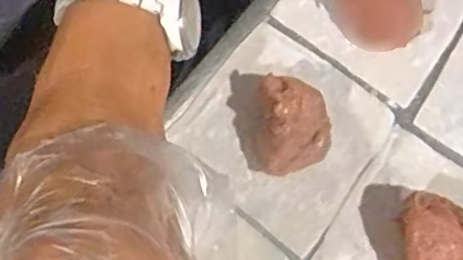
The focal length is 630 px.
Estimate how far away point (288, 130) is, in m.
0.26
